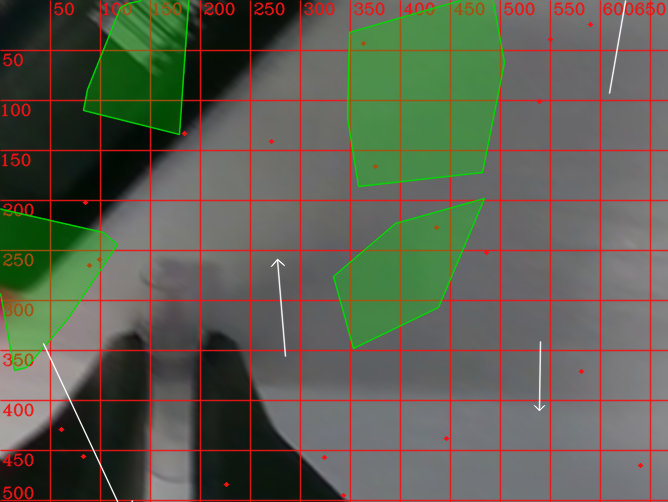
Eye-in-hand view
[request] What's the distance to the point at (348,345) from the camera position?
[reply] 0.147 m.
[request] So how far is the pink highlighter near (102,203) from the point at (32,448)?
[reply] 0.036 m.
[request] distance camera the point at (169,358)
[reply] 0.147 m.
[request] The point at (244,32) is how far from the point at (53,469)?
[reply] 0.052 m.
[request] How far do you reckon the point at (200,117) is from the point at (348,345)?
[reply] 0.043 m.
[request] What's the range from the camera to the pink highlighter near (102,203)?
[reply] 0.123 m.
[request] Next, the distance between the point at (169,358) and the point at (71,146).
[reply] 0.043 m.
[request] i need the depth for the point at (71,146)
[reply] 0.116 m.
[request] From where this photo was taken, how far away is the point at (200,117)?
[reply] 0.122 m.
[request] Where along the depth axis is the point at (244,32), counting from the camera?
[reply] 0.113 m.
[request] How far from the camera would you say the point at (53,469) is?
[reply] 0.092 m.
